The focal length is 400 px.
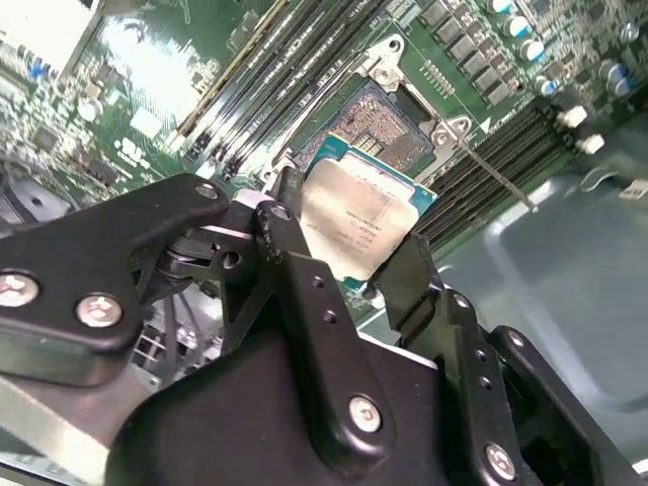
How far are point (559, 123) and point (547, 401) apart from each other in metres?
0.159

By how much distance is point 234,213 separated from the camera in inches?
4.46

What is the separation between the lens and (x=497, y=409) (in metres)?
0.080

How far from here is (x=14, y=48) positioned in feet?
0.625

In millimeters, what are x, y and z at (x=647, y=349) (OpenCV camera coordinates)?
(122, 41, 148)

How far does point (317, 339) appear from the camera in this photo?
72mm

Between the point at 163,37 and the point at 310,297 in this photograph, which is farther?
the point at 163,37

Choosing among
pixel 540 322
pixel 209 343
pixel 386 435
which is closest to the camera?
pixel 386 435

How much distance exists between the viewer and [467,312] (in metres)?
0.118

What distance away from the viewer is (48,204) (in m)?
0.252

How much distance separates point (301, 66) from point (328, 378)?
16.9cm

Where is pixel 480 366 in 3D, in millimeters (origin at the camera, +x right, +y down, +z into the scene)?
(36, 29, 91)

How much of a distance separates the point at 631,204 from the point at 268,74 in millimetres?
186

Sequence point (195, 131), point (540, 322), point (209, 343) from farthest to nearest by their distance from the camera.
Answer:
point (209, 343) → point (195, 131) → point (540, 322)

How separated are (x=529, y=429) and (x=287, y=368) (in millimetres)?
67

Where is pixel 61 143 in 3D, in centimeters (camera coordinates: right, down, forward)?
(-14.3, -5.3, 21.7)

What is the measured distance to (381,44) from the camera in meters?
0.191

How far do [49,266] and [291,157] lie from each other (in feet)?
0.544

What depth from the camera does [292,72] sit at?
0.646 ft

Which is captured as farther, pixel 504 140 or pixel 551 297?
pixel 504 140

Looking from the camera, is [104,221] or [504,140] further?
[504,140]

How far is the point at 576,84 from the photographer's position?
20.4 cm

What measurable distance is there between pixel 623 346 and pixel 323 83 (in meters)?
0.174
